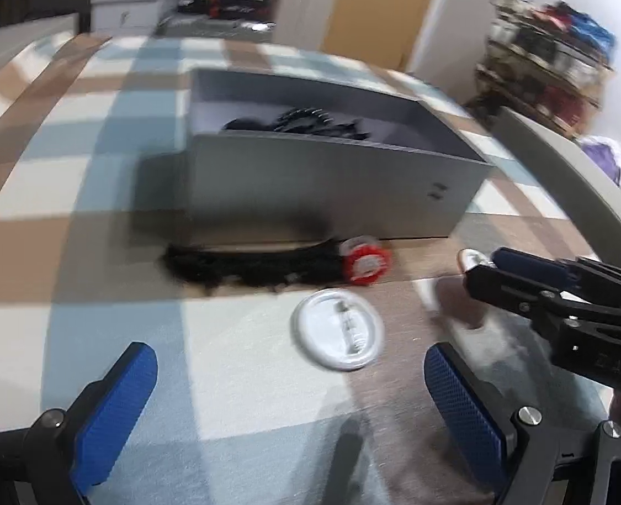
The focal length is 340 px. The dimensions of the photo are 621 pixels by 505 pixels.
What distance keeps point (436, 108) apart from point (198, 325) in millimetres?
509

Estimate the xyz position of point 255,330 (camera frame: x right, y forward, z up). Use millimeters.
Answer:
(-24, 144, -34)

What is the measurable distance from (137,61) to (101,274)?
0.350m

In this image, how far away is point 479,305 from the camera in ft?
0.639

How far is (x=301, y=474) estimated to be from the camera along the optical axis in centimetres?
10.6

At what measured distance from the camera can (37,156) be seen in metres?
0.182

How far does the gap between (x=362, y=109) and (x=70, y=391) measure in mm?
256

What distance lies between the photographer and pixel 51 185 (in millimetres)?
167

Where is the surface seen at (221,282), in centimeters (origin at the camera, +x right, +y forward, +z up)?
(-4.2, 15.7, -1.4)

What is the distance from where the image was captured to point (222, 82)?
0.637 ft

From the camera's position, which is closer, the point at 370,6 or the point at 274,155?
the point at 274,155

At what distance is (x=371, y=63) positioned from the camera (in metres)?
2.181

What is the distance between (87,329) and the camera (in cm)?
11.9

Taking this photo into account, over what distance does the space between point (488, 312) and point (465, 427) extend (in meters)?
0.135

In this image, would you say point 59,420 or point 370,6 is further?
point 370,6

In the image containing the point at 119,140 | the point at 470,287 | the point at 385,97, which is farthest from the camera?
the point at 385,97

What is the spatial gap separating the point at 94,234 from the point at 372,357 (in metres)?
0.153

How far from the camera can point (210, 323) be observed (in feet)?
0.460

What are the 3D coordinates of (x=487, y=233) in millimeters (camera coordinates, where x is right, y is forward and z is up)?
(149, 259, 16)

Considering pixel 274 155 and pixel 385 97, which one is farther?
pixel 385 97

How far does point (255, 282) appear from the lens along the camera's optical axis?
15.9 centimetres

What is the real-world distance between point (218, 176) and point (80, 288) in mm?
83

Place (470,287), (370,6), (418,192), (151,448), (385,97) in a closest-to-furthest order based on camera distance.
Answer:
(151,448)
(470,287)
(418,192)
(385,97)
(370,6)
